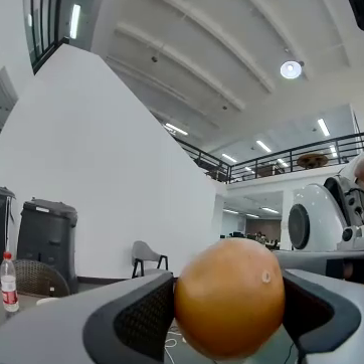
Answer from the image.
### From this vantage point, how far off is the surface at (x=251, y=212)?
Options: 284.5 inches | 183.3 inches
284.5 inches

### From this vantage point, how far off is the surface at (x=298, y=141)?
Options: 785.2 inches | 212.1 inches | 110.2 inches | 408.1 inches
212.1 inches

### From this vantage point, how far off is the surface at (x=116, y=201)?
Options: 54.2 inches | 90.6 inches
90.6 inches

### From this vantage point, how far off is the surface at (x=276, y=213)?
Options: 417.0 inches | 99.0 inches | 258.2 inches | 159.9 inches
258.2 inches

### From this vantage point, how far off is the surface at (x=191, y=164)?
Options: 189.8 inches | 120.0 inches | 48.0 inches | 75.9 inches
120.0 inches

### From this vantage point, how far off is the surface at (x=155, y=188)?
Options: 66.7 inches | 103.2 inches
103.2 inches

